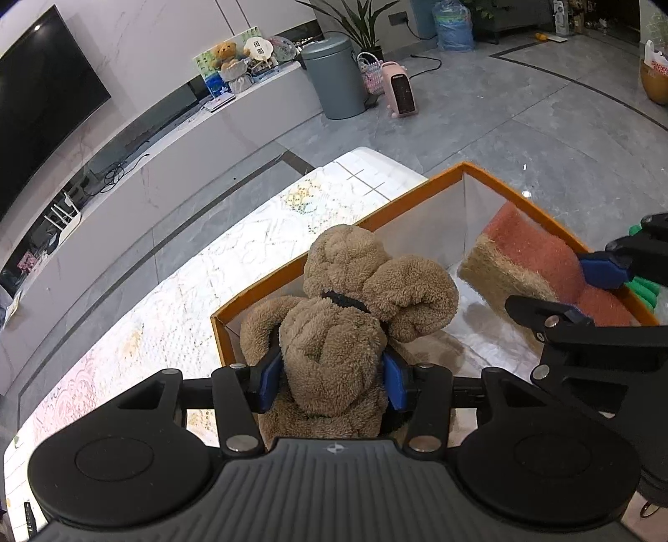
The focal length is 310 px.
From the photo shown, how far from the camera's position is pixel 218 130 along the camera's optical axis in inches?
51.40

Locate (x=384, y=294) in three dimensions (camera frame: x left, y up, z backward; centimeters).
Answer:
(-2.0, -0.6, -13.4)

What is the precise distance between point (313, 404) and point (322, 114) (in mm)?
1680

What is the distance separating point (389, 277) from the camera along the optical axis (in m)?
0.14

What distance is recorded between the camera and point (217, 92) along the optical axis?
1.35 meters

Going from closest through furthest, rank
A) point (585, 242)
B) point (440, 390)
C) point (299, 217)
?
point (440, 390), point (299, 217), point (585, 242)

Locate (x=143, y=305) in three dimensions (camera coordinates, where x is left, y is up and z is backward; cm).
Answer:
(28.7, -3.6, -40.2)

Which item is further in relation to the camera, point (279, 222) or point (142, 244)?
point (142, 244)

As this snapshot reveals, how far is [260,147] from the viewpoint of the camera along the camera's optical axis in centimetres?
147.8

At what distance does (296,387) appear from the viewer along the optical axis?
117 mm

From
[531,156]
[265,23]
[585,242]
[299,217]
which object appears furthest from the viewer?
[265,23]

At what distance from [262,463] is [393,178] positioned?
0.38m

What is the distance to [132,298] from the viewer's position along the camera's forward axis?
3.754 feet

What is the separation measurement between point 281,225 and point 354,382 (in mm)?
305

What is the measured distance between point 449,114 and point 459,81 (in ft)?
1.46

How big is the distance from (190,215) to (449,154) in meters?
1.14

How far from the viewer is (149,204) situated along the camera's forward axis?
1.33 meters

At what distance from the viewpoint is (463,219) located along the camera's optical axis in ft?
0.76

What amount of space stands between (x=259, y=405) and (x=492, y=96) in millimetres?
1625

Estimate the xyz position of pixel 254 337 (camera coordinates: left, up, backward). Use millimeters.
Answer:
(38, -26, -140)

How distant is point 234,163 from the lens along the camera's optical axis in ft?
4.77

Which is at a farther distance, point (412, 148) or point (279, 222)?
point (412, 148)

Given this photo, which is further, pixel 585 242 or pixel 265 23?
pixel 265 23
